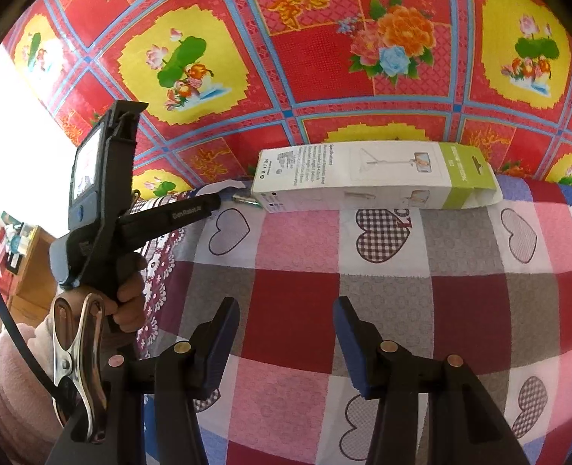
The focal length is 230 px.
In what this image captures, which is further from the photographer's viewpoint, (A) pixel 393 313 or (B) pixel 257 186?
(B) pixel 257 186

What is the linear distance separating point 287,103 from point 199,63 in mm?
81

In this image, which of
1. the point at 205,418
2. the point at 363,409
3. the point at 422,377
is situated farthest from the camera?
the point at 205,418

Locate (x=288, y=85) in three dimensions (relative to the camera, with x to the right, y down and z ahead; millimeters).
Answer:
(2, -115, 158)

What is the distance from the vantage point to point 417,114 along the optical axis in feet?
0.504

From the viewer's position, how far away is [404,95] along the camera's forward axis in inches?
5.60

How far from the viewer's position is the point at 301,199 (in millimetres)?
196

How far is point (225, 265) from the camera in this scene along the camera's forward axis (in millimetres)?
214

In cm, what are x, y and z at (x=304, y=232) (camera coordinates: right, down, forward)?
(1.6, 0.0, 20.5)

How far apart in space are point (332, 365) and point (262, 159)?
0.598 ft

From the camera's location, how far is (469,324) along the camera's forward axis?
0.404 feet

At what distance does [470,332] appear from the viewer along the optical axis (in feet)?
0.393

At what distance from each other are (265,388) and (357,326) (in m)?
0.111

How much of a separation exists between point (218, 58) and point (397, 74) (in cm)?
13.4

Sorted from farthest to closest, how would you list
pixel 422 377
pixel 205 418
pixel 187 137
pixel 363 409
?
1. pixel 187 137
2. pixel 205 418
3. pixel 363 409
4. pixel 422 377

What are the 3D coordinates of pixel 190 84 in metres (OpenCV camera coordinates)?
(-0.080, -0.126, 0.158)

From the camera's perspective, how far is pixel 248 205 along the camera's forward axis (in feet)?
0.795

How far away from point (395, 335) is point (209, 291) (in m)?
0.162

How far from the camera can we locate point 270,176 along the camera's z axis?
19.8 cm

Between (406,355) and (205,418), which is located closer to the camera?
(406,355)

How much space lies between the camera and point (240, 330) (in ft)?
0.586

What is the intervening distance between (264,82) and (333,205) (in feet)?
0.387

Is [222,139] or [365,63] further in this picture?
[222,139]
